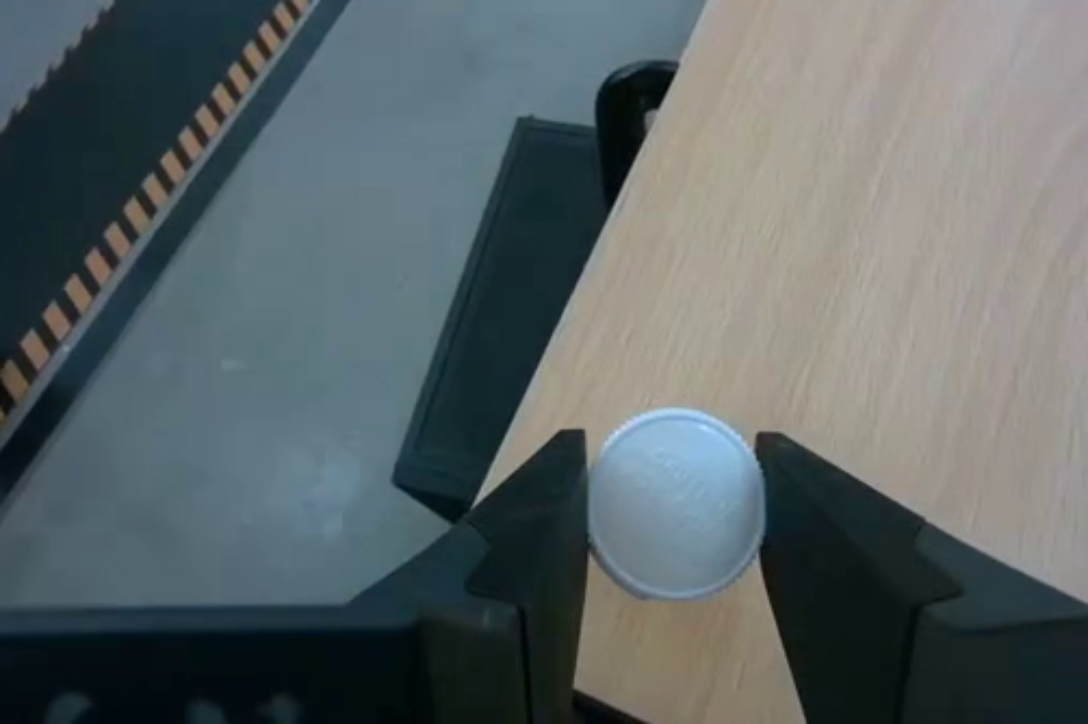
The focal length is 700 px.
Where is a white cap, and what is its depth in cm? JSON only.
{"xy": [672, 506], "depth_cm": 9.8}
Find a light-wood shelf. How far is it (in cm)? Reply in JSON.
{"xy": [950, 204], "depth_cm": 18.4}
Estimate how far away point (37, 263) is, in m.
1.440
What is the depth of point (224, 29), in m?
1.658
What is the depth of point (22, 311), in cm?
139.9
